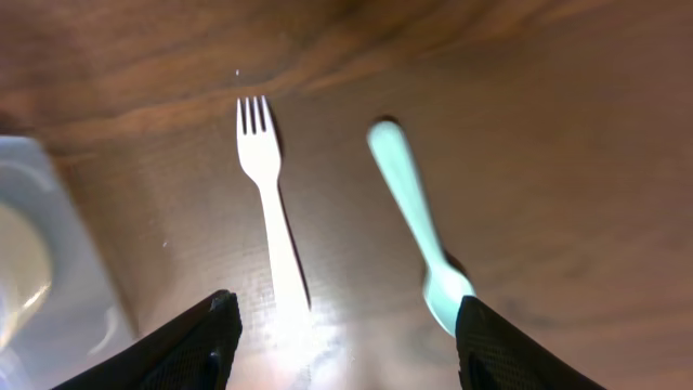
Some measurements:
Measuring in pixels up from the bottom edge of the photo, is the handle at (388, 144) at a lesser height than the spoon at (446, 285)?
no
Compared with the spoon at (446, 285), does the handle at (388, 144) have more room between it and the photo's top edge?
no
